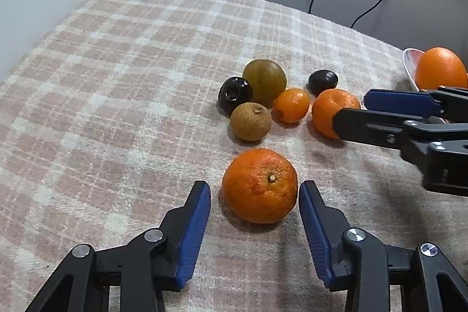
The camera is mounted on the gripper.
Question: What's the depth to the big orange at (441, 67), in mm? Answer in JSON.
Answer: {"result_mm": 199}

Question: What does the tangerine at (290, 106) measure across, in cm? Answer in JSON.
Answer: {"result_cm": 2.7}

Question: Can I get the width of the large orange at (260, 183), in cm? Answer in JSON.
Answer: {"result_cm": 3.7}

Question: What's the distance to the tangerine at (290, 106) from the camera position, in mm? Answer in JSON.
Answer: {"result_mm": 176}

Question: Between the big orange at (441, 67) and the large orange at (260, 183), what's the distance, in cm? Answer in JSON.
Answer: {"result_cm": 22.0}

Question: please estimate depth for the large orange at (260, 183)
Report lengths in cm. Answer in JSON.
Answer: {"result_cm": 11.3}

